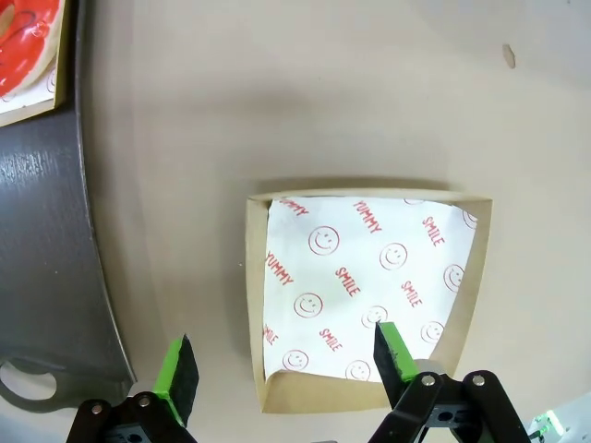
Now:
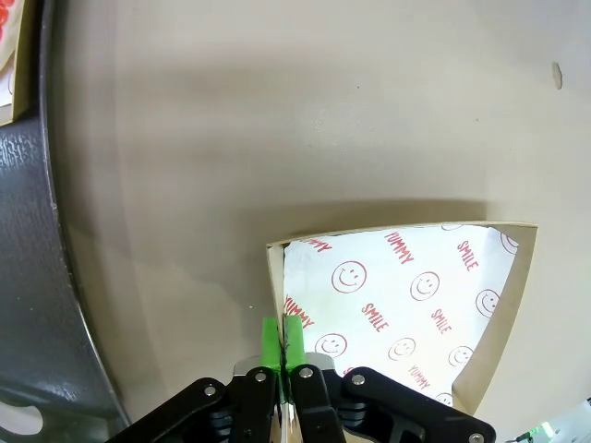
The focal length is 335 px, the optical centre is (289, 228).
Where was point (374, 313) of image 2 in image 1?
[347, 277]
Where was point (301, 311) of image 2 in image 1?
[282, 268]
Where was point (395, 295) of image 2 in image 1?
[369, 259]
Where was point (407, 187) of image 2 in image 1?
[373, 162]
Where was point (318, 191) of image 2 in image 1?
[295, 165]
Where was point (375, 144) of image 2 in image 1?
[342, 125]
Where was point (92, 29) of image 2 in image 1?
[116, 42]
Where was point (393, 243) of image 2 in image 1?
[362, 212]
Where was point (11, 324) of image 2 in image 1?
[36, 289]
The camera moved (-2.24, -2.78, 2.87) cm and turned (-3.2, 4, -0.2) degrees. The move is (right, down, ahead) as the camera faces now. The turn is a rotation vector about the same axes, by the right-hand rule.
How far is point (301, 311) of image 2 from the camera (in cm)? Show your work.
Same point in image 1: (282, 268)
Lens distortion: small
Without the rotation = (282, 268) rotated by (3.2, -4, 0.2) degrees = (259, 249)
Disparity in y = 249 - 311 = -62 px
Pixels from centre = 249 - 228 = 21 px
Depth = (focal length * move down - pixels from centre * move ahead) / disparity = (335 * (-2.78) - 21 * 2.87) / (-62) = (-931.3 - 60.27) / (-62) = -991.57 / (-62) = 16.0 cm
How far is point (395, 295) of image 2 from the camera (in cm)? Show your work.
Same point in image 1: (369, 259)
Lens distortion: small
Without the rotation = (369, 259) rotated by (3.2, -4, 0.2) degrees = (344, 240)
Disparity in y = 240 - 295 = -55 px
Pixels from centre = 240 - 228 = 12 px
Depth = (focal length * move down - pixels from centre * move ahead) / disparity = (335 * (-2.78) - 12 * 2.87) / (-55) = (-931.3 - 34.44) / (-55) = -965.74 / (-55) = 17.6 cm
